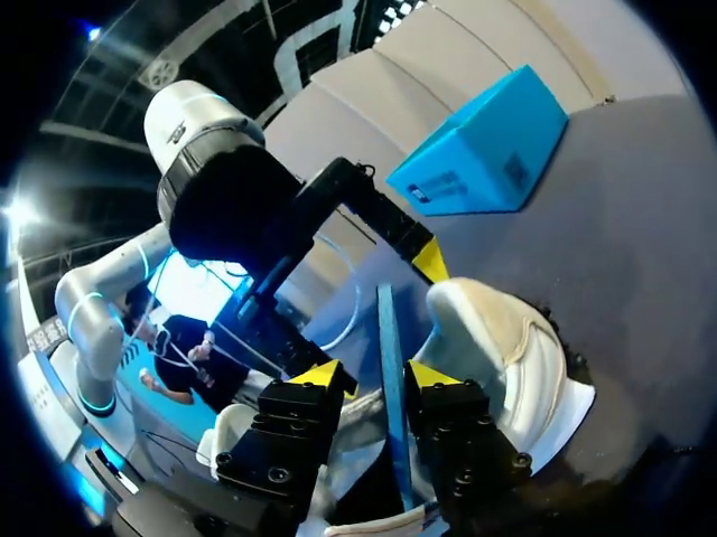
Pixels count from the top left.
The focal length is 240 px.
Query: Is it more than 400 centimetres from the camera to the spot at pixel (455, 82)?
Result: No.
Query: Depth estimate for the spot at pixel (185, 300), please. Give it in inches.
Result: Roughly 53.2 inches from the viewpoint.
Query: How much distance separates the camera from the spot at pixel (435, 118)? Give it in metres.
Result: Maybe 1.632 metres.
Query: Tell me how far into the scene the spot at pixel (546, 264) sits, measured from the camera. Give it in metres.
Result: I'd estimate 0.191 metres.
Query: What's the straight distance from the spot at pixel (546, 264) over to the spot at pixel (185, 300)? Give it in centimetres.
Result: I'd say 198.5 centimetres.
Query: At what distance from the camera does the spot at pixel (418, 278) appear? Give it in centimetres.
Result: Its depth is about 40.6 centimetres.
